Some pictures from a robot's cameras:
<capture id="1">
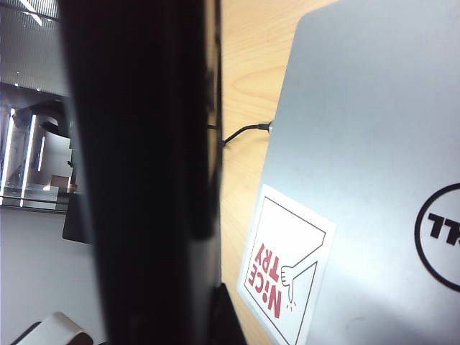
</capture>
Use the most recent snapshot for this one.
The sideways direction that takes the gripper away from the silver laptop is left.
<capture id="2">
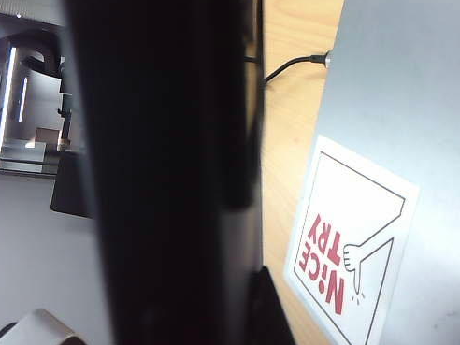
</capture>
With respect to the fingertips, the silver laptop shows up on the right side of the frame.
